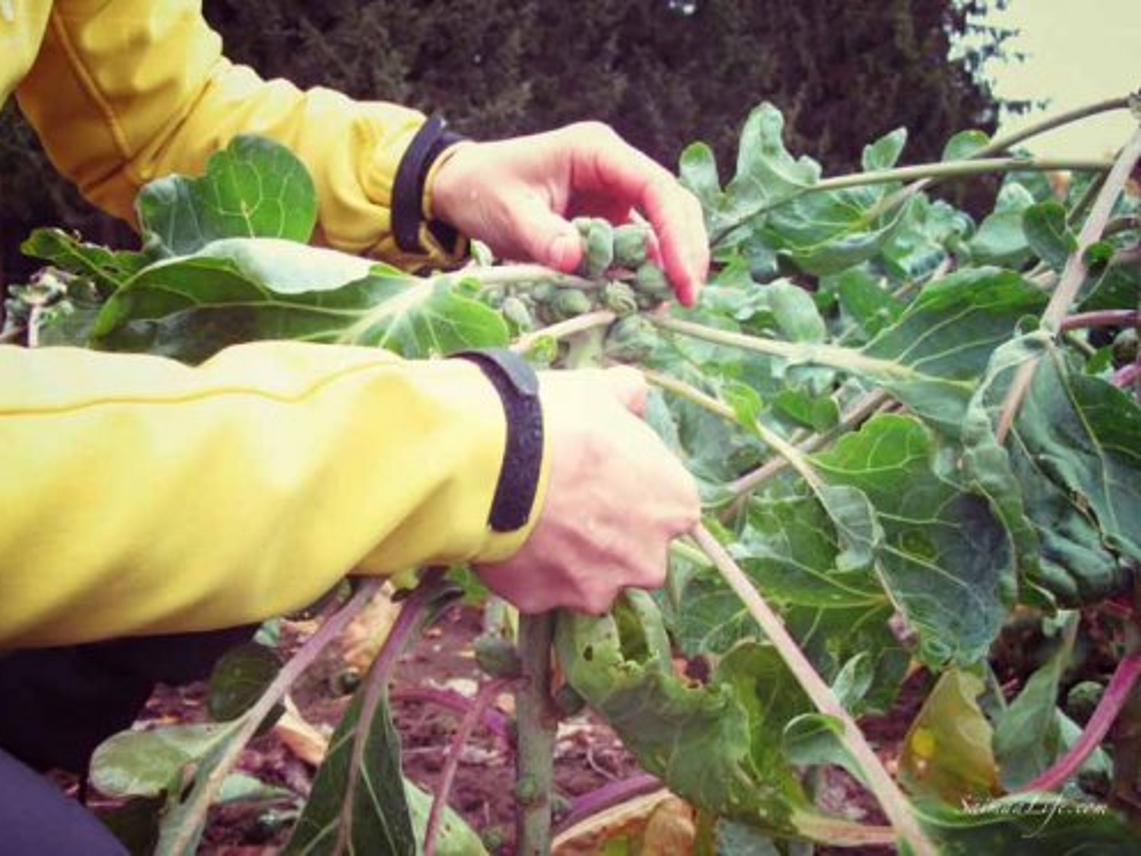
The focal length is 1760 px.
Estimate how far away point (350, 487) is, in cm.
63.8
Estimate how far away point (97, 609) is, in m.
0.61
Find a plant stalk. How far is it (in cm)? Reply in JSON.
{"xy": [1075, 267], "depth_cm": 77.4}
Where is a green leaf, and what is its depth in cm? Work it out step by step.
Position in the image: (288, 304)
Edge pixels: (113, 299), (503, 322)
Apparent size = sqrt((503 - 113)^2 + (322 - 299)^2) = 391 px
Actual size: about 16.7 cm
Distance from the camera = focal length * actual size / apparent size = 1760 * 16.7 / 391 = 75.2 cm
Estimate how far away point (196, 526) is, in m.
0.61
